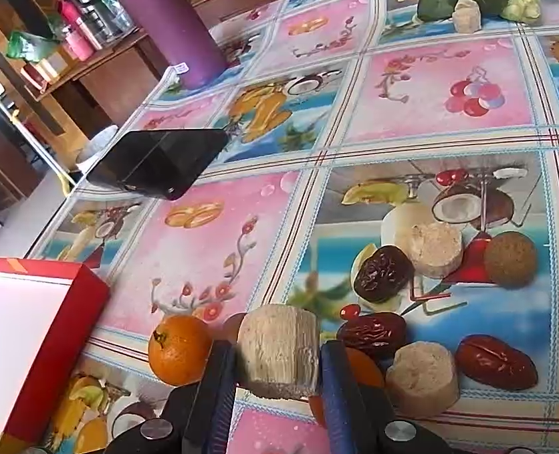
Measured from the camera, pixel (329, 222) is 223 millimeters away.
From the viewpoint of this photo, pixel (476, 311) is 151 millimeters away.
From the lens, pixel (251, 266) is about 229 millimeters away.
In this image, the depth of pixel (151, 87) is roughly 1486 millimeters.
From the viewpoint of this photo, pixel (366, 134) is 262 millimeters away.
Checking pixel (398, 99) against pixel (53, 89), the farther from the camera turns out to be pixel (53, 89).
